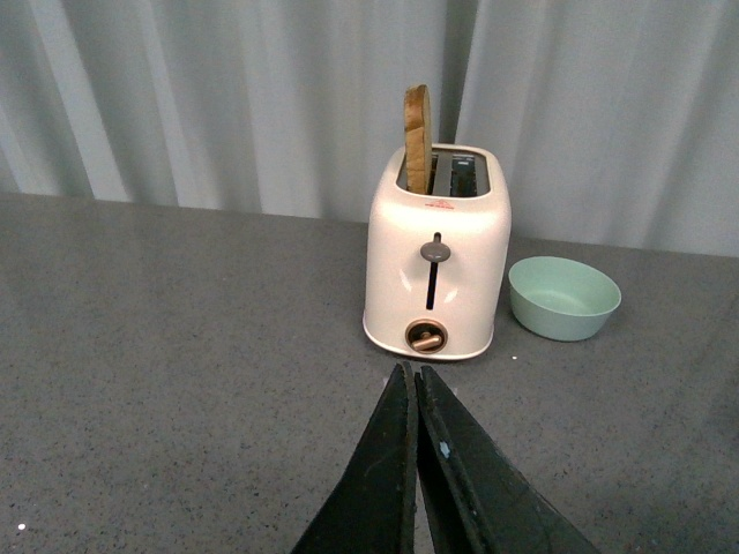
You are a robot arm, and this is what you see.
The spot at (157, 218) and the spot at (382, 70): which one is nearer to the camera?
spot at (382, 70)
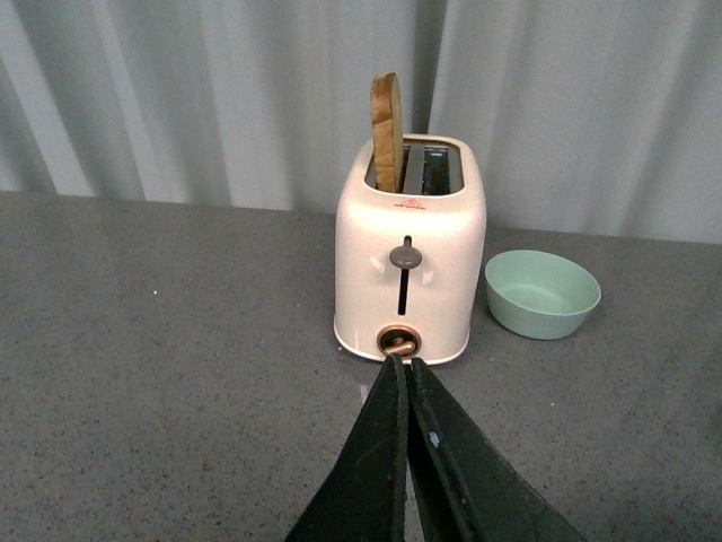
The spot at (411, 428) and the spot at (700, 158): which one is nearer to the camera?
spot at (411, 428)
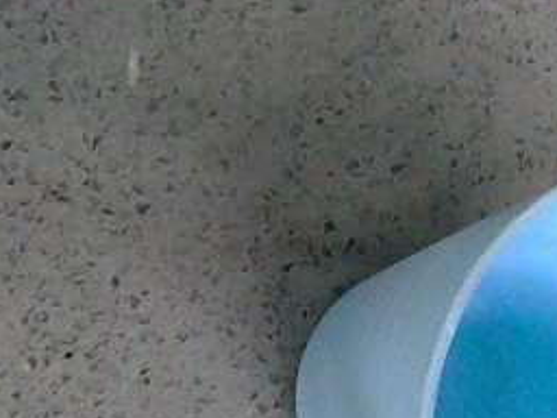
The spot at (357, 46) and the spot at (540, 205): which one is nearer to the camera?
spot at (540, 205)
